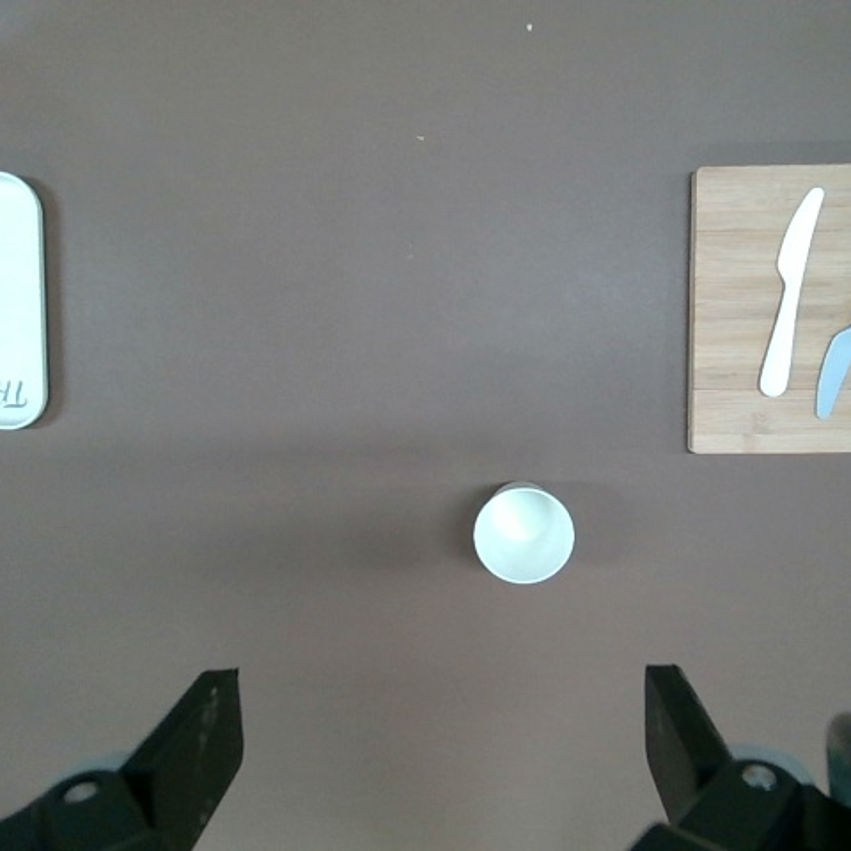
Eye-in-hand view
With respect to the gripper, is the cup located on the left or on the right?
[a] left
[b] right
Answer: b
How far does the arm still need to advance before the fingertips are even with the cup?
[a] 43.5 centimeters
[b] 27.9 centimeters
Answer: a
